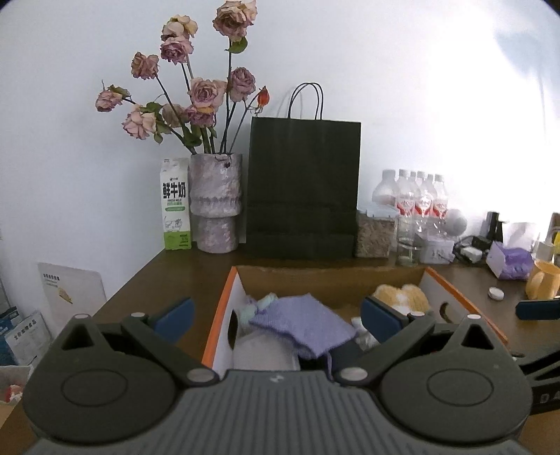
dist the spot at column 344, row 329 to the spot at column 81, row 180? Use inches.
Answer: Around 35.9 inches.
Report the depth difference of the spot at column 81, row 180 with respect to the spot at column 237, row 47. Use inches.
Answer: Roughly 12.6 inches.
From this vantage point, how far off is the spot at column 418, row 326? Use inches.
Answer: Around 3.2 inches.
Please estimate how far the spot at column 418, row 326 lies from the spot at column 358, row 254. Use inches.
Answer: Somewhere around 22.6 inches.
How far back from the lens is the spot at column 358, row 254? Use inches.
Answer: Around 25.0 inches.
